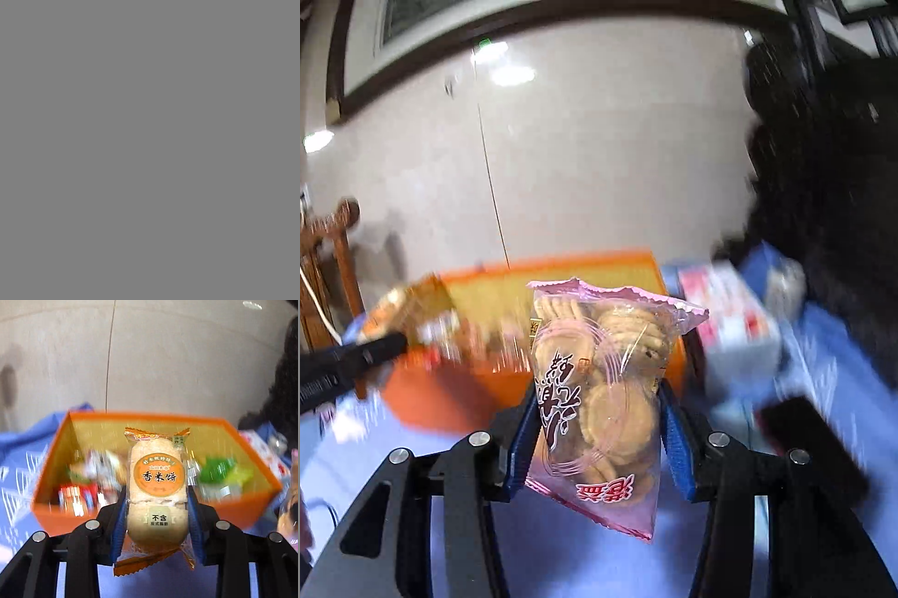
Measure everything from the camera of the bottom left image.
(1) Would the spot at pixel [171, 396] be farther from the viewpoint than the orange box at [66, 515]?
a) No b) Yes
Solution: b
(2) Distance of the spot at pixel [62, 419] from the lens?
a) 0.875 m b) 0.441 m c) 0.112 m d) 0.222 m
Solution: b
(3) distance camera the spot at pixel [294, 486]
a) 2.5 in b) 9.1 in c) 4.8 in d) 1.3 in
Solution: c
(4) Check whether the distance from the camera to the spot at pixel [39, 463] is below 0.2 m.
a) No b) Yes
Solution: a
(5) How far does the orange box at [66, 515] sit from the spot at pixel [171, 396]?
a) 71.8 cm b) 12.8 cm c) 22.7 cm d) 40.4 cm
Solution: d
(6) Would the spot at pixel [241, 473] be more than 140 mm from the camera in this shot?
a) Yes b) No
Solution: a
